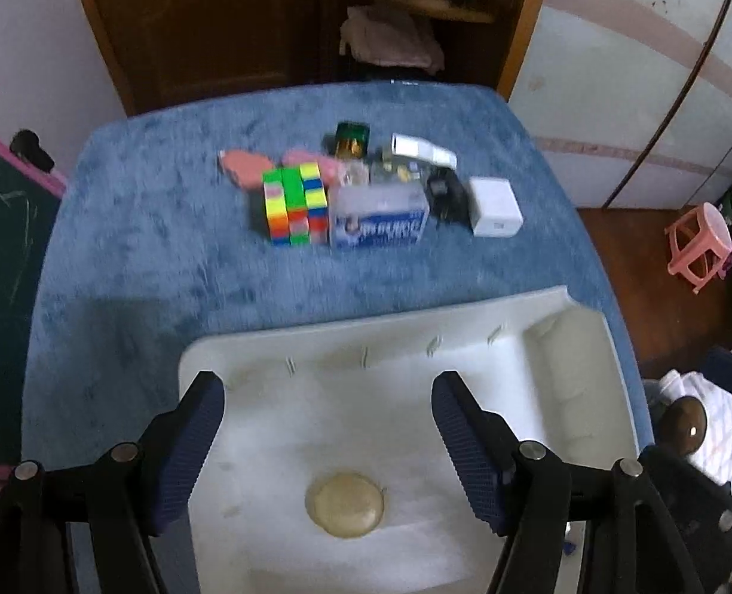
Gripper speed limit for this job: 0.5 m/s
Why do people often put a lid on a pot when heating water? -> A lid keeps the heat in, so the water boils sooner.
how about the colourful cube @ (295, 206), is it farther than 43 centimeters from the camera
(yes/no) -> no
Now find how far the blue table @ (156, 254) is from the point @ (495, 206). -> 35.1 centimeters
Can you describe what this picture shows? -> Two dark grippers reach over a white bin holding a pale round object, with a puzzle cube, a box and other small items grouped behind it.
What's the z-distance of the blue table @ (156, 254) from the camera? -> 33.0 centimeters
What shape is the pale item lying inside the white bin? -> Round
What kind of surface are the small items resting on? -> A blue tabletop
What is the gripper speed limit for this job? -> The gripper speed limit is 0.5 m/s.
